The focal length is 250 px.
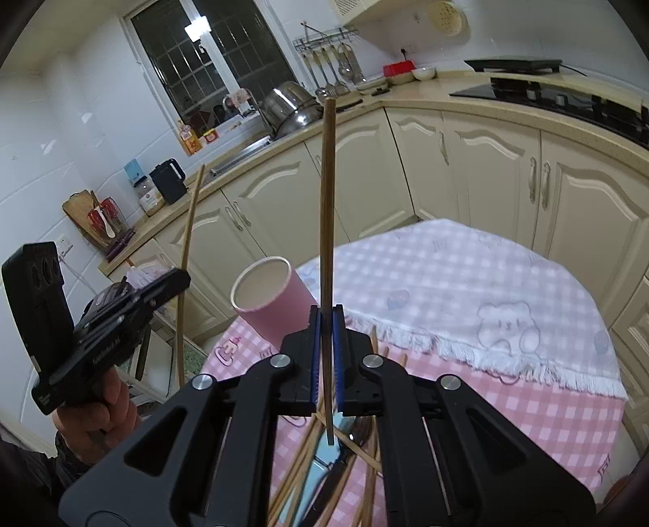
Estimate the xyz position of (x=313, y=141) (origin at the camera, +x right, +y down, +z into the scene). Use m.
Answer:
(-0.059, -0.485, 1.051)

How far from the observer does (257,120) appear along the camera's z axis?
1408 millimetres

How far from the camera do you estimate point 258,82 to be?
1.36m

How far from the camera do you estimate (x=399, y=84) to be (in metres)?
1.31

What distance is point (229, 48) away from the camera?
115.5 centimetres

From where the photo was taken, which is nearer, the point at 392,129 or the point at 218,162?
the point at 392,129

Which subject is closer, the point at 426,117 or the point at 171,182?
the point at 426,117

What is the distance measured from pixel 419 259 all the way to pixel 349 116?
0.94 metres

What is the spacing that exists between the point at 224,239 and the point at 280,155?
0.48 meters

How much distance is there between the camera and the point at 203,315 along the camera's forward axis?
1.32 m

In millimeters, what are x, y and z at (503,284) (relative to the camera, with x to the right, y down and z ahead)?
(214, 43, 247)

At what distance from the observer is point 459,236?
13.16 inches

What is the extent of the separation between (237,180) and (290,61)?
99.6 cm

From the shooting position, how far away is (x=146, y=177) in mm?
1249

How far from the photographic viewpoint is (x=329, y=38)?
1222 millimetres

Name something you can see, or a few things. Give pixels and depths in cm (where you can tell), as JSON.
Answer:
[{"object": "darker chopstick", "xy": [327, 195]}, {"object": "pink checked tablecloth", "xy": [527, 410]}, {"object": "dark fork", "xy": [357, 430], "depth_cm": 19.1}, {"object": "light blue utensil", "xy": [321, 466]}, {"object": "kettle", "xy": [170, 185], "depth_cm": 113.5}, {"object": "pink cup", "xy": [271, 302], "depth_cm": 23.9}]

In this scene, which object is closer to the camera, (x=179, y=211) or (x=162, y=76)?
(x=179, y=211)

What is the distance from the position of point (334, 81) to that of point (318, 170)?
2.663 ft
